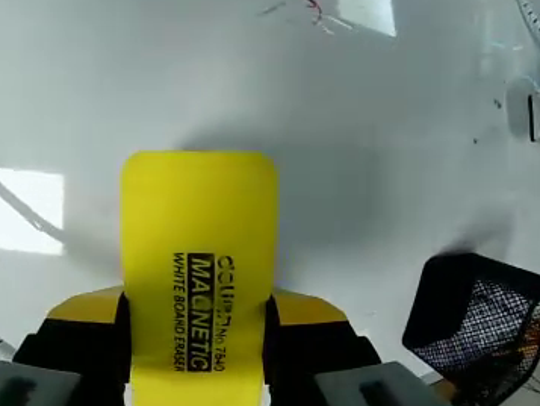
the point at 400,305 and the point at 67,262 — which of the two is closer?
the point at 67,262

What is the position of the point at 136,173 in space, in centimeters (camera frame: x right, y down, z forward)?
(-3.7, -0.8, 8.4)

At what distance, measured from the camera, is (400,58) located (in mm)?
181

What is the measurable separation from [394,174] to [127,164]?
0.518 feet

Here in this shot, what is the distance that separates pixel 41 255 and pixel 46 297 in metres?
0.03

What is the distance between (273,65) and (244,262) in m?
0.11

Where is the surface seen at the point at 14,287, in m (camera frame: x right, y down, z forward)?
(-0.133, 0.053, 0.128)

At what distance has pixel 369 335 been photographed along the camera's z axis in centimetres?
20.4

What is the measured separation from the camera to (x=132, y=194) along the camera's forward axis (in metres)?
0.09

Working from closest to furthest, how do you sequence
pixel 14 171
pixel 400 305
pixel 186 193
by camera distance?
pixel 186 193
pixel 14 171
pixel 400 305

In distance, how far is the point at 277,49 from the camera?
0.15 m

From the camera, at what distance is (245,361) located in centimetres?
9.8

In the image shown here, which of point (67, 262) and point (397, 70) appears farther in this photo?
point (397, 70)

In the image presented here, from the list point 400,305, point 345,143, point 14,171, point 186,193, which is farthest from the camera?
point 400,305

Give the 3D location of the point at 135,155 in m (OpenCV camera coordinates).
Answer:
(-0.038, -0.013, 0.084)

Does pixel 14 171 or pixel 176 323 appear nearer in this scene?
pixel 176 323

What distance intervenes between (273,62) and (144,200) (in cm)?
10.7

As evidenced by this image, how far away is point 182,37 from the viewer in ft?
0.45

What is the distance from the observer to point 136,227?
86 millimetres

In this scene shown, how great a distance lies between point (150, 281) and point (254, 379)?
51mm

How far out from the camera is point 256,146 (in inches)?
6.21

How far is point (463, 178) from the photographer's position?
213 millimetres

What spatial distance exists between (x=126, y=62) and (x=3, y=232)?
0.365ft
